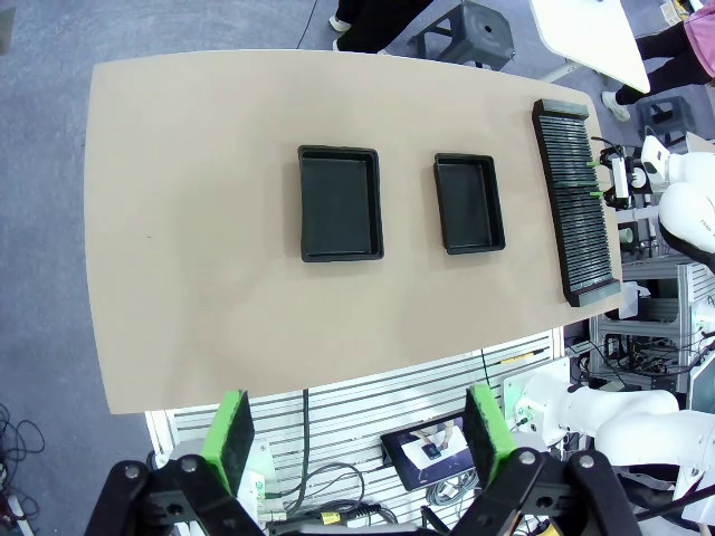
From the camera's point of view, which is nearer: the spot at pixel (322,247) or the spot at pixel (457,86)?
The spot at pixel (322,247).
From the camera's point of view, which is nearer: the spot at pixel (546,136) or the spot at pixel (702,237)?
The spot at pixel (702,237).
From the camera's point of view, which is nearer: the spot at pixel (161,458) or the spot at pixel (559,203)?
The spot at pixel (161,458).
So how far away from us is the spot at pixel (273,504) in this picture?
28.2 inches.
If I drew a straight line from the spot at pixel (273,504) to the spot at pixel (161,458), how long would it be?
9.6 inches.
Report the point-to-point distance between the spot at pixel (559,203) and the spot at pixel (322,247).
21.7 inches.
